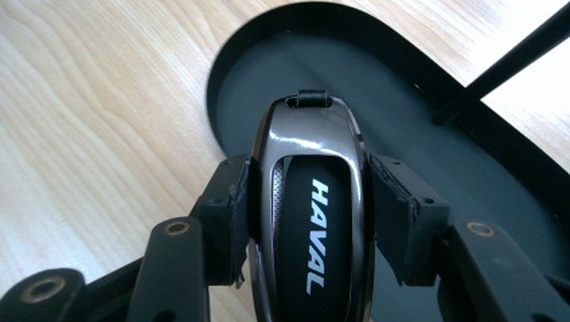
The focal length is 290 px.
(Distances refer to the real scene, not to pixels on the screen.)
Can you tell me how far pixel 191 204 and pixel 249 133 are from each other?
0.067 meters

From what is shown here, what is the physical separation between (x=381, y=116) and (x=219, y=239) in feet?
0.609

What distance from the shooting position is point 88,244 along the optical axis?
200 millimetres

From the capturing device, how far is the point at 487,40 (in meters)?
0.248

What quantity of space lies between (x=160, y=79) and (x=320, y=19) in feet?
0.451

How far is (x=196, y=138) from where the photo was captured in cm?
22.1

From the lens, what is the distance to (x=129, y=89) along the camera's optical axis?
0.233m

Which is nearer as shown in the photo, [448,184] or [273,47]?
[448,184]

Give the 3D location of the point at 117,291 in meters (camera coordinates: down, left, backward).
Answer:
(0.028, 0.035, -0.061)

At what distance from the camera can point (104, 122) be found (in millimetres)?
225

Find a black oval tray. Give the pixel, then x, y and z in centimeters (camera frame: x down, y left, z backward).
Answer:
(430, 154), at (-0.5, -11.0, -21.7)

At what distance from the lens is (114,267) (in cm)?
19.6

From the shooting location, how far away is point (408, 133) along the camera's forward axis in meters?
0.221

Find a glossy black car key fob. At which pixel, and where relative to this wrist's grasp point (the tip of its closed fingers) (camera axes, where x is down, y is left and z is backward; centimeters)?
[309, 215], offset (0.8, 0.1, 2.5)

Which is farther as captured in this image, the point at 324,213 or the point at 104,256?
the point at 104,256

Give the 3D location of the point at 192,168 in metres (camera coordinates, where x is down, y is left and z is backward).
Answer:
(0.005, 0.067, -0.215)

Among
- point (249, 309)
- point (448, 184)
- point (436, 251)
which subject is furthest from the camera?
point (448, 184)

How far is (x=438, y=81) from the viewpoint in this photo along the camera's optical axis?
209mm

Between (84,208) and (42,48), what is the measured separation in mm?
146
